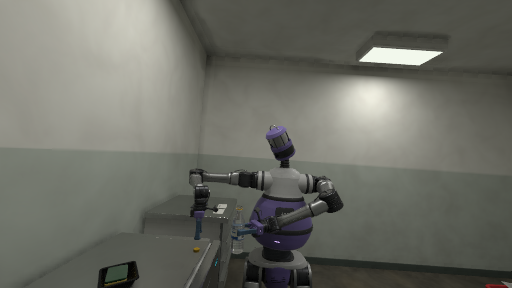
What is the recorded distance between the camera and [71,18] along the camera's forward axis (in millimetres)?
795

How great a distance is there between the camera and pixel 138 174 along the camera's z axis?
1328 mm

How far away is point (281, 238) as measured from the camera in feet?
3.737

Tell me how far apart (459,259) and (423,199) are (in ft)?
2.948

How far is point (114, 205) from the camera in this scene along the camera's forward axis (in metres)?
1.118

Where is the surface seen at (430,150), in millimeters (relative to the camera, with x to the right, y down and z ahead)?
(2400, 89, 2643)

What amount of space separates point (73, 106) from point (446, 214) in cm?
395.0

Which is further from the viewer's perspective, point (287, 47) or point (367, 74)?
point (367, 74)

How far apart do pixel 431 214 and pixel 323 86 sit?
2261 millimetres

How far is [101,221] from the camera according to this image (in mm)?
1029

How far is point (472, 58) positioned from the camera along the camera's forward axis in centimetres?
235.5

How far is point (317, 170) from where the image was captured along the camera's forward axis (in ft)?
8.626

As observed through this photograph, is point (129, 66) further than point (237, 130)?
No

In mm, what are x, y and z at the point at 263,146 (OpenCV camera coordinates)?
(103, 34, 2650)

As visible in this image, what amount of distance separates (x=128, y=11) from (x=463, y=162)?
13.205ft

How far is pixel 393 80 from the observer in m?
2.703

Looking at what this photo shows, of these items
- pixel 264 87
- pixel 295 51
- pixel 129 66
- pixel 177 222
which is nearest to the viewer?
pixel 129 66

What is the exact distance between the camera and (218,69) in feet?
8.913

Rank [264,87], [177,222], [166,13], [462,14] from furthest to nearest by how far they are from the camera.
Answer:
[264,87] > [462,14] > [166,13] > [177,222]

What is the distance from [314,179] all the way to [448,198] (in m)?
2.658

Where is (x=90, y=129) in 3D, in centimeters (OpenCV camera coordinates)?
(-79.4, -7.0, 92.2)

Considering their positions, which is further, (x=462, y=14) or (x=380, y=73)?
(x=380, y=73)

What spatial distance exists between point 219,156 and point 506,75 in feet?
13.733
